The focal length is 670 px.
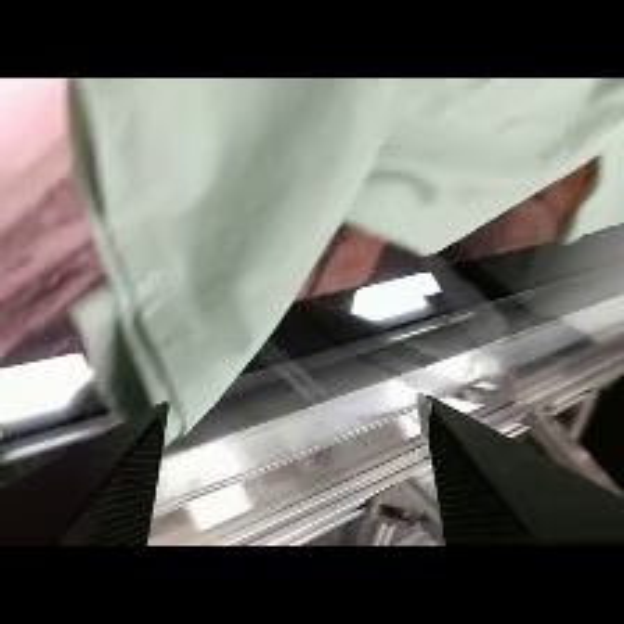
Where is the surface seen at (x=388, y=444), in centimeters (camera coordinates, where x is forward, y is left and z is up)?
(51.0, -7.5, -9.3)

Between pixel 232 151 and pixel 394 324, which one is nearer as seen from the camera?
pixel 232 151

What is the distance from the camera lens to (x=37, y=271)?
0.263 m

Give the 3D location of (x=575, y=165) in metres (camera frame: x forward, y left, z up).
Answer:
(0.447, -0.191, 0.105)

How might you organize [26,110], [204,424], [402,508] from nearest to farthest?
[26,110] < [204,424] < [402,508]

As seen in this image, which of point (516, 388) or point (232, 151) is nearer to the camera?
point (232, 151)

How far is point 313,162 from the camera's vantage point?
29.5cm

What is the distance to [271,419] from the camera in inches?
15.78

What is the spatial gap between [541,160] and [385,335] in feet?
0.490

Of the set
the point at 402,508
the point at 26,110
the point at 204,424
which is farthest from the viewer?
the point at 402,508

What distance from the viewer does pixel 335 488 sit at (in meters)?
0.494

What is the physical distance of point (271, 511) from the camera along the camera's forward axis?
1.498 feet

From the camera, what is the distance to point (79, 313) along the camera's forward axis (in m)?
0.276

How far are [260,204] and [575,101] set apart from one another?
0.792 ft

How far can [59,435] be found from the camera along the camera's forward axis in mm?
314

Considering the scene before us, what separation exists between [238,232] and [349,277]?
117 mm

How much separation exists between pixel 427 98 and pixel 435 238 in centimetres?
8.9

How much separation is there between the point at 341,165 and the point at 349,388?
0.178 m

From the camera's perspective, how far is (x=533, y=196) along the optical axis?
0.471 meters

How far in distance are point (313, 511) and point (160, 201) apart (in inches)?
11.52

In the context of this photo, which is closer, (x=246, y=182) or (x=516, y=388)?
(x=246, y=182)

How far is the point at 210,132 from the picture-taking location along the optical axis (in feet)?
0.884

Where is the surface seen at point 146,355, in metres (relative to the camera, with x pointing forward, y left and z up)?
(0.303, 0.065, -0.015)
